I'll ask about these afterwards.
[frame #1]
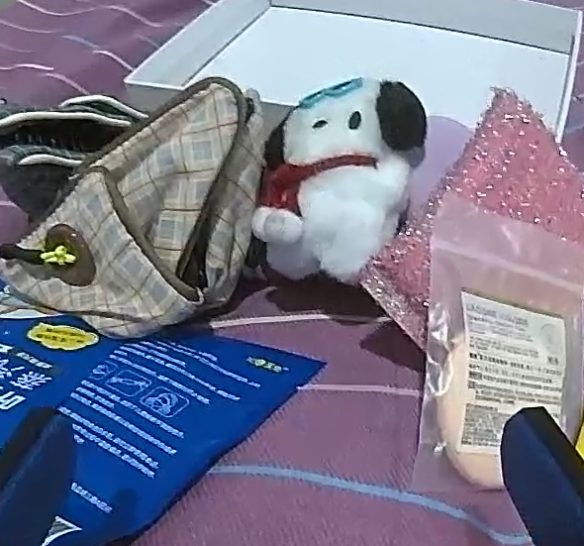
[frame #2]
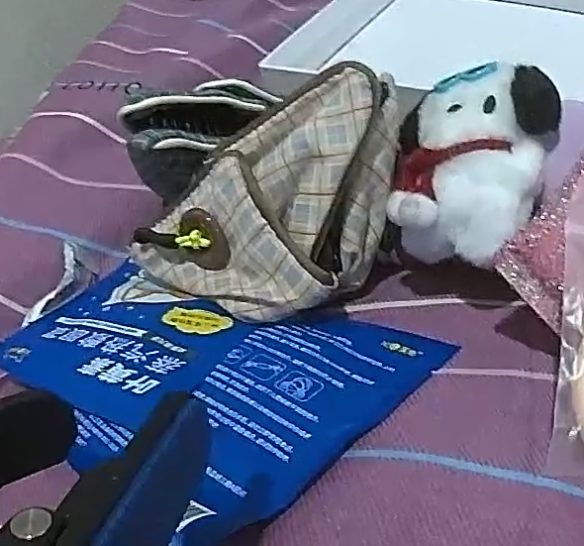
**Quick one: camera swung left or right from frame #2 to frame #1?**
right

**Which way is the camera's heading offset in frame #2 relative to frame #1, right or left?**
left

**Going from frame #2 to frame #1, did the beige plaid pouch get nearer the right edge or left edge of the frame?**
left edge

